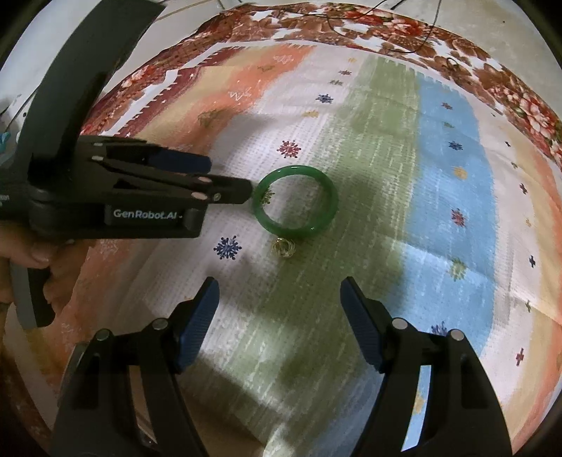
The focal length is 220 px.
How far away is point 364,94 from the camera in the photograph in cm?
25.6

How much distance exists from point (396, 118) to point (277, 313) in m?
0.27

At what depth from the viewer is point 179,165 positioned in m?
0.16

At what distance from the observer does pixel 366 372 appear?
0.12m

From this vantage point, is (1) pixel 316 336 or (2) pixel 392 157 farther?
(2) pixel 392 157

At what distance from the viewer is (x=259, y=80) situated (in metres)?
0.29

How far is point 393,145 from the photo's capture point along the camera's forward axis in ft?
0.68

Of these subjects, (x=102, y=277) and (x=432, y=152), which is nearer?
(x=102, y=277)

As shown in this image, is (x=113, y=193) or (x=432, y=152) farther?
(x=432, y=152)

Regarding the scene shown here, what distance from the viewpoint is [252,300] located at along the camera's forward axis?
0.15 meters

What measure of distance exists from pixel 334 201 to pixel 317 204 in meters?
0.01

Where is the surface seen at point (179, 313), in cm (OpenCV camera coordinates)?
(-4.5, 3.8, 8.2)

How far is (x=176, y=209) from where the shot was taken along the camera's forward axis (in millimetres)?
82

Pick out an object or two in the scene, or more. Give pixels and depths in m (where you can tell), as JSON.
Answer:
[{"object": "small gold ornament", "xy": [283, 247], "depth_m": 0.170}, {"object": "striped cloth", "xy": [386, 147], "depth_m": 0.206}, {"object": "green bangle", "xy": [294, 170]}, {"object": "red-brown floral sheet", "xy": [457, 38]}, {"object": "thin black cord", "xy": [430, 32]}]

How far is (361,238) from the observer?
0.548ft

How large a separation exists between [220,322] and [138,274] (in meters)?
0.10

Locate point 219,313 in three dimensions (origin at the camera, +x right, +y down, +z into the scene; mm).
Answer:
(-47, 66, 151)

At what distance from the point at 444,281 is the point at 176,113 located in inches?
16.14
